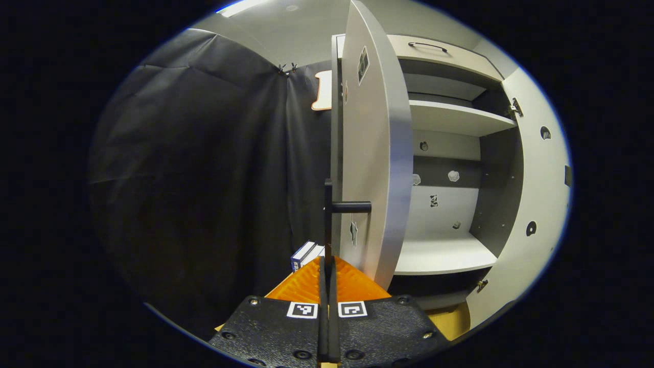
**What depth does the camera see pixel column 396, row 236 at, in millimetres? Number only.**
88

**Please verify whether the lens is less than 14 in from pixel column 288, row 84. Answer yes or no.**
no

